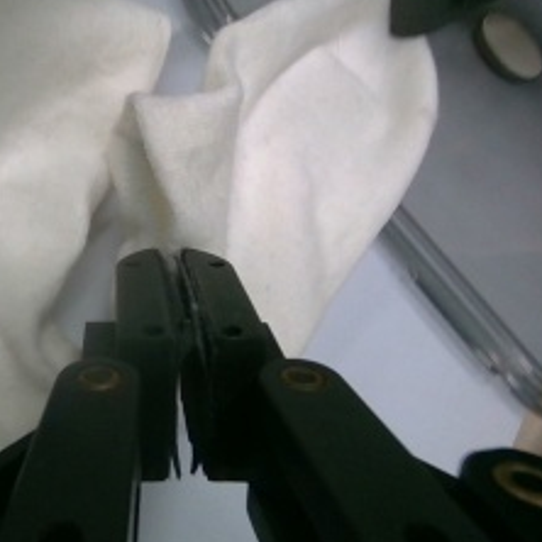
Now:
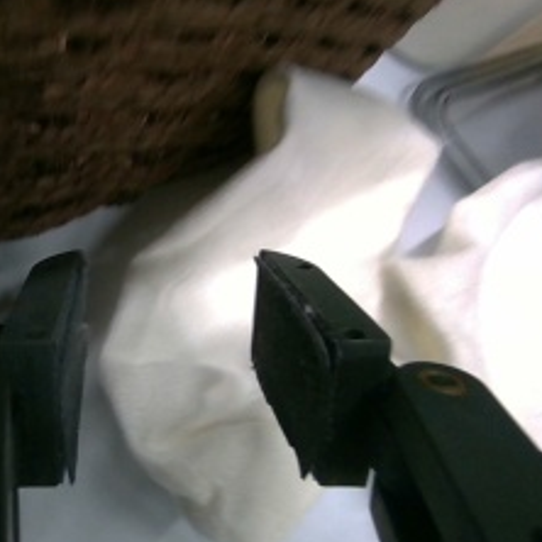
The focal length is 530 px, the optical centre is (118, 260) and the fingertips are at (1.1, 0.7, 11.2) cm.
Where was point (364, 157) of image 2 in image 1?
[24, 48]
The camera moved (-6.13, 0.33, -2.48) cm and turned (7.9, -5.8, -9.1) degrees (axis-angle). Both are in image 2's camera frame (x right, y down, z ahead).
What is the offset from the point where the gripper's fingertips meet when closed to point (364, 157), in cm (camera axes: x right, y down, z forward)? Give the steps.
Match in image 1: (24, 48)
Lens distortion: small
Without the rotation = (24, 48) rotated by (-7.9, 5.8, 9.1) degrees = (108, 123)
Parallax in x = 108 − 364 = -256 px
Pixels from centre = 108 − 118 = -10 px
Depth = (focal length × move right − pixels from centre × move ahead) / parallax = (530 × (-6.13) − (-10) × (-2.48)) / (-256) = (-3248.9 − 24.8) / (-256) = -3273.7 / (-256) = 12.8 cm
Right of the camera = (x − centre x) × depth / focal length = (364 − 118) × 12.8 / 530 = 5.9 cm
Down from the camera = (y − centre y) × depth / focal length = (157 − 260) × 12.8 / 530 = -2.5 cm
Offset = (right, down, depth) − fingertips = (5.9, -2.5, 12.8) − (1.1, 0.7, 11.2) = (4.8, -3.2, 1.6) cm
If I closed now, would that point be between the fingertips? no
